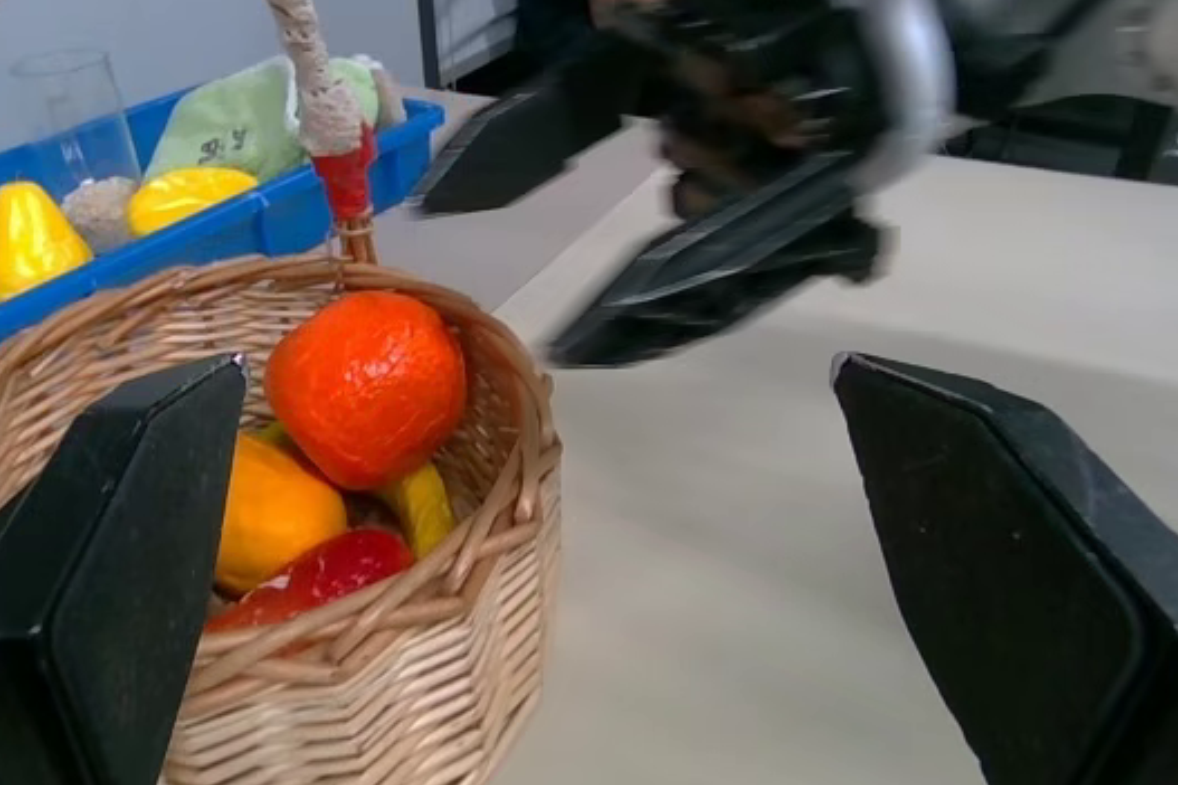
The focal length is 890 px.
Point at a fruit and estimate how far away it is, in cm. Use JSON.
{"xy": [365, 383], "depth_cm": 29.9}
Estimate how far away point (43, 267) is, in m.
0.50
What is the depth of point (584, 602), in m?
0.33
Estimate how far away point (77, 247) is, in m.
0.52
